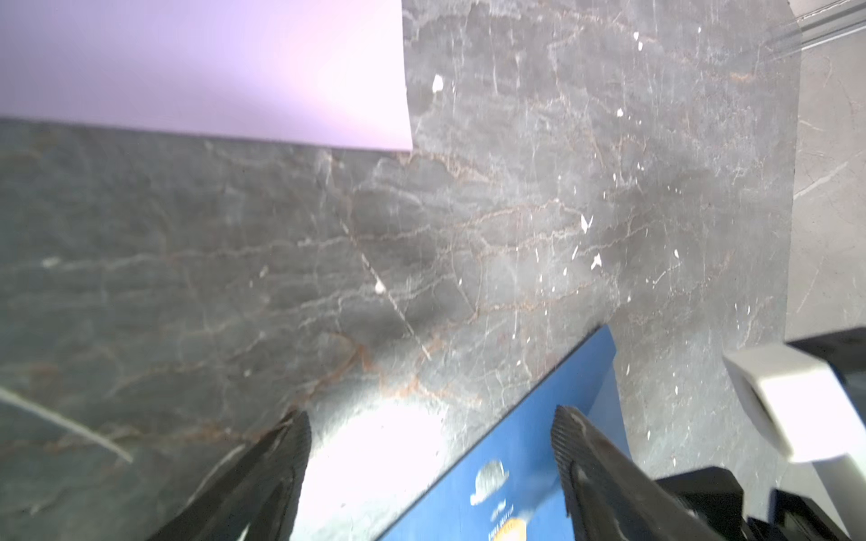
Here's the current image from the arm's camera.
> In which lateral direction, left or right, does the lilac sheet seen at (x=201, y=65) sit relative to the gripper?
left
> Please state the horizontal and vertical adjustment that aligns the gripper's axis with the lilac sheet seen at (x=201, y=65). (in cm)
left: 6.2, up: 9.5
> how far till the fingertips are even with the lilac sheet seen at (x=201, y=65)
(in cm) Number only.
3.1
